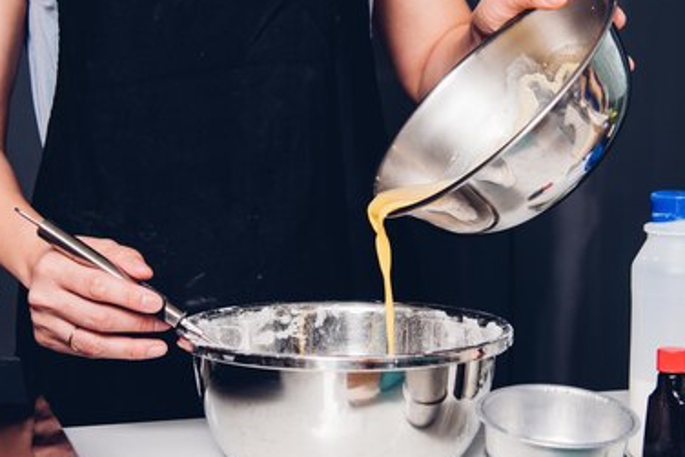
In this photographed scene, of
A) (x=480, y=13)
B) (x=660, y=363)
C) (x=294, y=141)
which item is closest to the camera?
(x=660, y=363)

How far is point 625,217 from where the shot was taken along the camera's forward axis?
2.65m

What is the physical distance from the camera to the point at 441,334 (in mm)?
1153

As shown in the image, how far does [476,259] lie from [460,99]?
1319 millimetres

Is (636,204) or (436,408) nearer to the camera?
(436,408)

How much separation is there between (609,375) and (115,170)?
1.56 m

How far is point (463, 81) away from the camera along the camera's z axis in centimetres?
129

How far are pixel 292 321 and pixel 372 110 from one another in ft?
1.83

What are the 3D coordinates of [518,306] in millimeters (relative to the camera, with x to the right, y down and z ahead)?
(416, 186, 2620)

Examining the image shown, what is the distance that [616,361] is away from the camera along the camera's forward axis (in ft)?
8.70

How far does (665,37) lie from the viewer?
265 cm

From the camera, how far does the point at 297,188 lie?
1.55 meters

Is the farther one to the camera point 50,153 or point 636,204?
point 636,204

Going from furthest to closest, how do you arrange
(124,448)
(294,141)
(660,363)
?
(294,141) → (124,448) → (660,363)

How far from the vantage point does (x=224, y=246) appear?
4.93 feet

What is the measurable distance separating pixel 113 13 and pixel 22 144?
3.16 ft

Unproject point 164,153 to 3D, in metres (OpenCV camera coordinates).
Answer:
(-0.24, -0.10, 1.50)

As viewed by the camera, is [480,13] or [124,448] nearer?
[124,448]

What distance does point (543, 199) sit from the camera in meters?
1.06

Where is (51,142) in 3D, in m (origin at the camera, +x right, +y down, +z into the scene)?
(-0.39, -0.12, 1.48)

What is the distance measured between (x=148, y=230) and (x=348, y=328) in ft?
1.37

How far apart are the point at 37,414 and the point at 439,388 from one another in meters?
0.35

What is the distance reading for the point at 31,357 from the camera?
153cm
